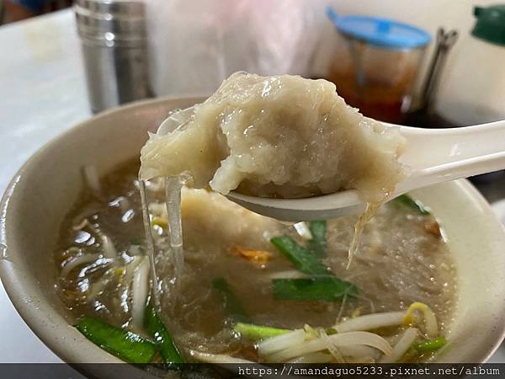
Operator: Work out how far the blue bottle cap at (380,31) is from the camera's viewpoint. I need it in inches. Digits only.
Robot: 24.4
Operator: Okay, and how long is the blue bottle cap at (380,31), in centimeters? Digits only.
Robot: 8.3
